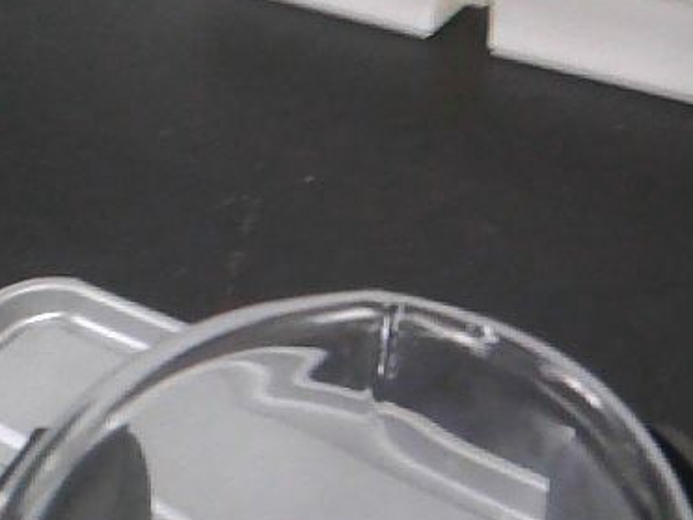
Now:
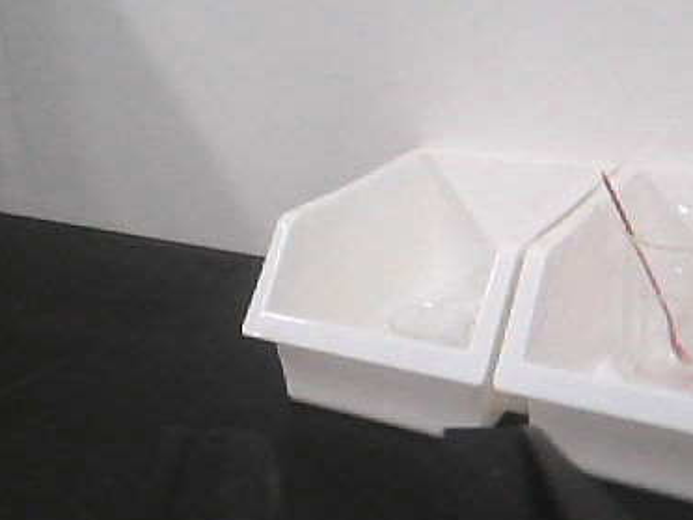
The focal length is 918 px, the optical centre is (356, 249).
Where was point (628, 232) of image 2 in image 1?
out of view
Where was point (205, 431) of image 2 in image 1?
[105, 5]
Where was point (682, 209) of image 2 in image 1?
out of view
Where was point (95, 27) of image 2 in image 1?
out of view
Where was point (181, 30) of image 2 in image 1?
out of view
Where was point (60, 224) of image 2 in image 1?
out of view
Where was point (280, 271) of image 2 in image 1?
out of view
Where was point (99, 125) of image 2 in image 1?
out of view
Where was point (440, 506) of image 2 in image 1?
on the gripper
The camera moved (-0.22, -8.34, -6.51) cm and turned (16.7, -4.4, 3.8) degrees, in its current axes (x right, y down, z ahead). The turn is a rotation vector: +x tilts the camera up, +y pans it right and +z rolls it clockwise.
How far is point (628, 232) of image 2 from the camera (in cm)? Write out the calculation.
Same point in image 1: out of view, so can't triangulate
Estimated depth ≈ 53.5 cm
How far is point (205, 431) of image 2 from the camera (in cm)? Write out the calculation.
Same point in image 1: (105, 5)
Lens distortion: small
Without the rotation = (105, 5) rotated by (-16.7, 4.4, -3.8) degrees = (180, 294)
Disparity in y = 294 - 431 = -137 px
Pixels from centre = 294 - 249 = 45 px
Depth = (focal length * move down - pixels from centre * move ahead) / disparity = (918 * (-8.34) - 45 * (-6.51)) / (-137) = (-7656.12 - (-292.95)) / (-137) = -7363.17 / (-137) = 53.7 cm
